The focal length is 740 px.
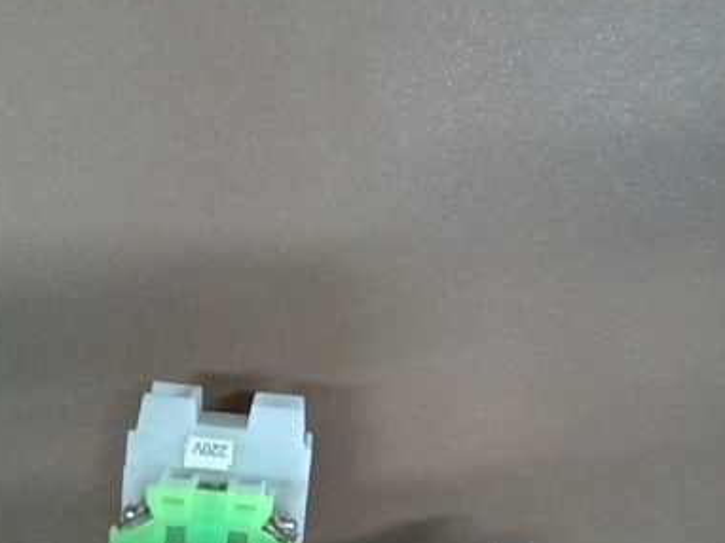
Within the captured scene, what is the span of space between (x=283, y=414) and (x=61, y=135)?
0.242ft

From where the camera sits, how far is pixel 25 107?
0.149 meters

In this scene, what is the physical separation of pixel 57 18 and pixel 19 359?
72 mm

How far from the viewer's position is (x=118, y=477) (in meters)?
0.161

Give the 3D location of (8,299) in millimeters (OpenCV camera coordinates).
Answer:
(-76, 6, 154)

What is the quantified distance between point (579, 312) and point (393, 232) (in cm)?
4.5

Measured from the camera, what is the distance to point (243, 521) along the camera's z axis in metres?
0.139

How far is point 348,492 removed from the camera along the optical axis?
0.165 meters

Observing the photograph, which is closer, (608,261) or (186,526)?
(186,526)

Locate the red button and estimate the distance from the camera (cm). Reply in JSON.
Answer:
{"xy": [205, 540], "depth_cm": 13.9}

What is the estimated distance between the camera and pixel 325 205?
15.6cm

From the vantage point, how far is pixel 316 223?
0.157 metres

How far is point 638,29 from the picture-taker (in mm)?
157

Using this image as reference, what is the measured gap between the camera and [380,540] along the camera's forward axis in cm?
16.7

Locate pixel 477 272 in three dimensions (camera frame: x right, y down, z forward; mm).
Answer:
(25, 0, 161)

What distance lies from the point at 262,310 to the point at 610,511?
3.62 inches

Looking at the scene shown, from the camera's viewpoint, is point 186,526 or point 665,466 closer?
point 186,526

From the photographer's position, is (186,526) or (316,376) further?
(316,376)
